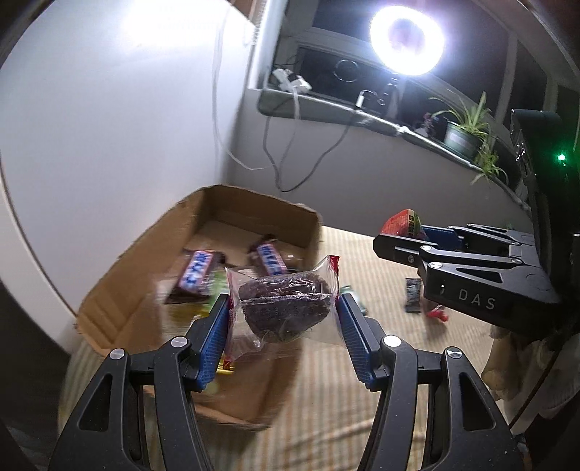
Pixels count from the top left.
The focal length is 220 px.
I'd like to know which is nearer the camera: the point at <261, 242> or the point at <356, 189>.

The point at <261, 242>

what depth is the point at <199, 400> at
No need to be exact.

14 centimeters

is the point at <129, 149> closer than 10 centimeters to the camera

Nope

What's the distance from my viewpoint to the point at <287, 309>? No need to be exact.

10 centimeters

